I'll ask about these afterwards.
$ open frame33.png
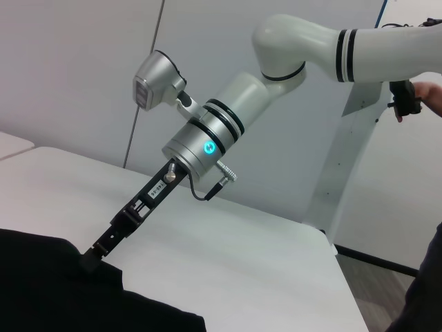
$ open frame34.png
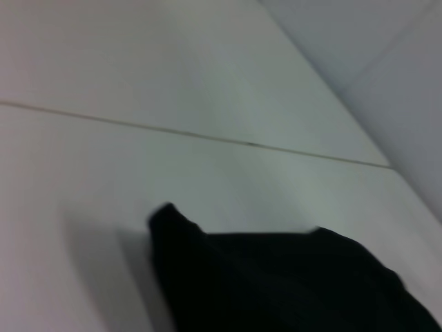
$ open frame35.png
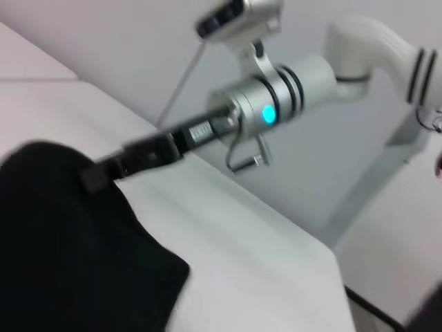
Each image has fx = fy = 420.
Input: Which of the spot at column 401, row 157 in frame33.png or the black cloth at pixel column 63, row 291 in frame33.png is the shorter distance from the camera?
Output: the black cloth at pixel column 63, row 291 in frame33.png
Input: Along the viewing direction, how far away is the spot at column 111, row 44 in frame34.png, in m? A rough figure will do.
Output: about 0.5 m
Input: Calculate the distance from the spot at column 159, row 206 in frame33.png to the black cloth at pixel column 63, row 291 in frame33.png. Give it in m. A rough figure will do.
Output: about 0.3 m
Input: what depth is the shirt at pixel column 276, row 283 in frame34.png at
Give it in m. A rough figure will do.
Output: about 0.3 m
